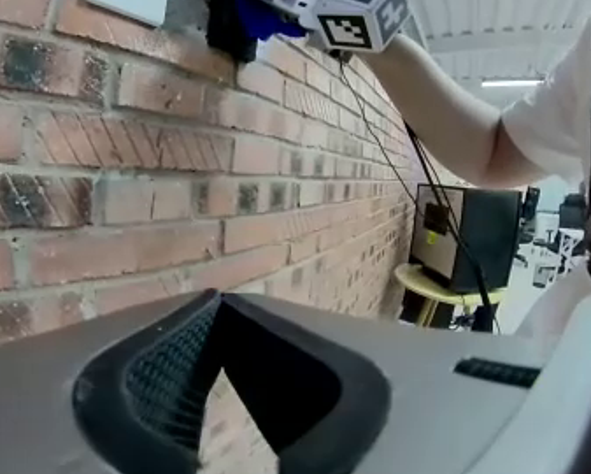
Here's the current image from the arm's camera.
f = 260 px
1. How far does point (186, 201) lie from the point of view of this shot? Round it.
0.31 m
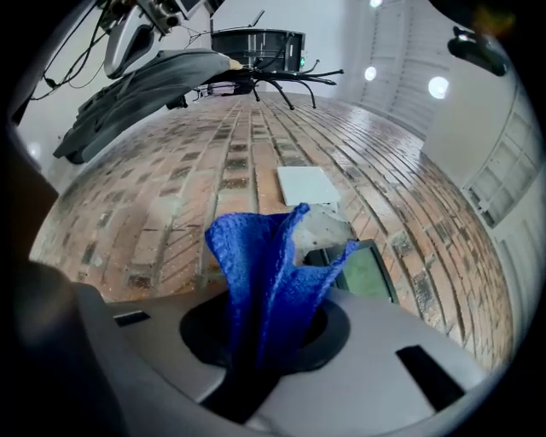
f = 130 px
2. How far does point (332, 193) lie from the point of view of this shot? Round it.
0.19 m
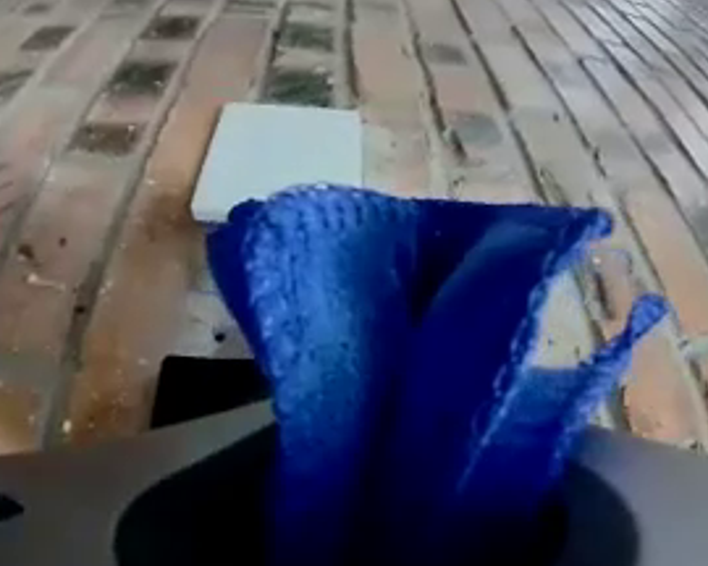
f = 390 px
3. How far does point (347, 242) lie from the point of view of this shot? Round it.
0.10 m
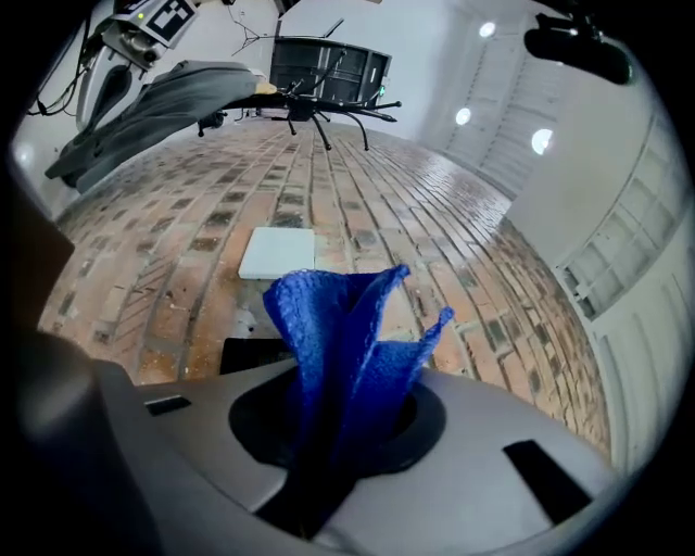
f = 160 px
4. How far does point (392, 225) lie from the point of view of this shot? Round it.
0.31 m
